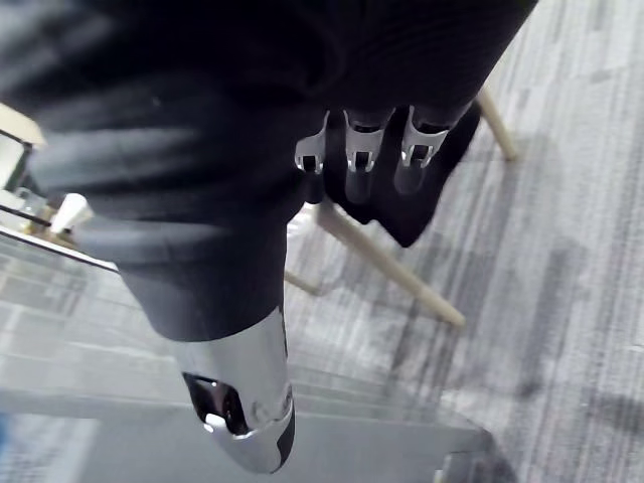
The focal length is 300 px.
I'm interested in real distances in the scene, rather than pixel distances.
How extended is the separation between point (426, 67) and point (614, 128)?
2.141ft

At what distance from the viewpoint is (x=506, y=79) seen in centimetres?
65.5

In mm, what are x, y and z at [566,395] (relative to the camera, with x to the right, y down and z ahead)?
(345, 198, 413)

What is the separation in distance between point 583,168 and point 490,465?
0.490 meters

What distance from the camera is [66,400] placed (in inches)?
5.89

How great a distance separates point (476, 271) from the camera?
556mm

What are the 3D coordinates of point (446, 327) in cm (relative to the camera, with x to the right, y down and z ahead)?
(24.0, 13.7, 55.6)

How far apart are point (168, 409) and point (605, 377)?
520mm

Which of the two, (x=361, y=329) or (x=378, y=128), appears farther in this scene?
(x=361, y=329)

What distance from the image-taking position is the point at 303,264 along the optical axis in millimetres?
900

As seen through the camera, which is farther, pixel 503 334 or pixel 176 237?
pixel 503 334

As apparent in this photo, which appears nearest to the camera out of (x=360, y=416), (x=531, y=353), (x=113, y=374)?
(x=113, y=374)

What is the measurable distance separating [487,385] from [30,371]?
553 millimetres

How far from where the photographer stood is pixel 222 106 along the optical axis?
0.040m

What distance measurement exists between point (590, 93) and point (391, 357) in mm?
600

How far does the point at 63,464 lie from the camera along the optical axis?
0.426ft

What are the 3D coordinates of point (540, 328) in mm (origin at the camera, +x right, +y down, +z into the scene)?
(343, 116, 461)

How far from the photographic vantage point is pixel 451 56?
0.057 metres

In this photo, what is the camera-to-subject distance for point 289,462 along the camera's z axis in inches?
8.41

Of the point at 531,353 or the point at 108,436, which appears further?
the point at 531,353

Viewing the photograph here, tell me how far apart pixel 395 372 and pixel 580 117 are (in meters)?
0.566

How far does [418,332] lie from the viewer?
588 mm

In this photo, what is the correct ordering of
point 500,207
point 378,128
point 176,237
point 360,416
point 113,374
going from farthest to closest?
1. point 500,207
2. point 360,416
3. point 113,374
4. point 378,128
5. point 176,237
